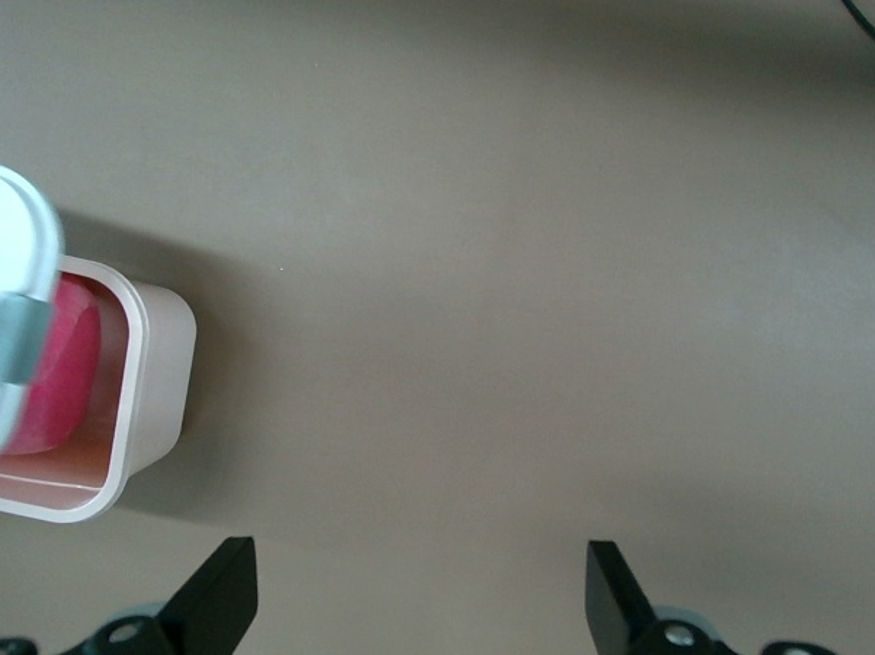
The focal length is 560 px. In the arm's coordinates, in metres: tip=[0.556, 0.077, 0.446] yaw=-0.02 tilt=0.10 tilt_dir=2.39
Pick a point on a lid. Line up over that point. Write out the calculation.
Lid: at (29, 236)
Going straight down, the gripper lands at: (482, 386)
Gap right in the image ≈ -0.300 m
Gap up in the image ≈ 0.131 m
Image right, in the arm's axes = (cos(yaw), sin(yaw)) = (cos(-0.02), sin(-0.02)) = (1.000, -0.020)
Image up, in the arm's axes = (-sin(yaw), cos(yaw)) = (0.020, 1.000)
Move = gap right × image right + gap up × image up = -0.300 × (1.000, -0.020) + 0.131 × (0.020, 1.000) = (-0.297, 0.137) m
Goal = tip + move = (0.556, 0.077) + (-0.297, 0.137) = (0.259, 0.214) m
Distance to move = √((-0.297)² + 0.137²) = 0.327 m
Lined up already (within 0.02 m)? 0.327 ≥ 0.02, so no
